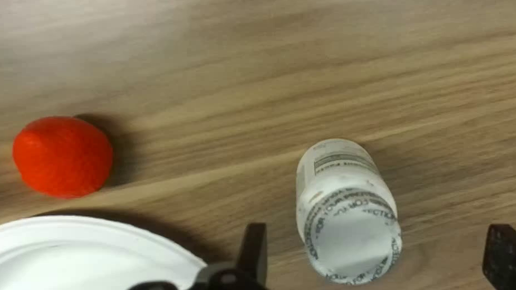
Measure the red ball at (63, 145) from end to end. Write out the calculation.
Physical size ~ 4.1 cm
Edges: (63, 116), (63, 198)
Size in the image = 198 - 116 = 82 px
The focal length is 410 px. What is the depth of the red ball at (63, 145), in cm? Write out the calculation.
Distance = focal length * physical size / size in the image = 410 * 4.1 / 82 = 20.5 cm
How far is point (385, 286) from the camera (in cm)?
27.4
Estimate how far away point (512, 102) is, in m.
0.23
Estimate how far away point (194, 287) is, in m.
0.12
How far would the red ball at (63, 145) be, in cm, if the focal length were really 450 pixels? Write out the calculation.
Distance = focal length * physical size / size in the image = 450 * 4.1 / 82 = 22.5 cm
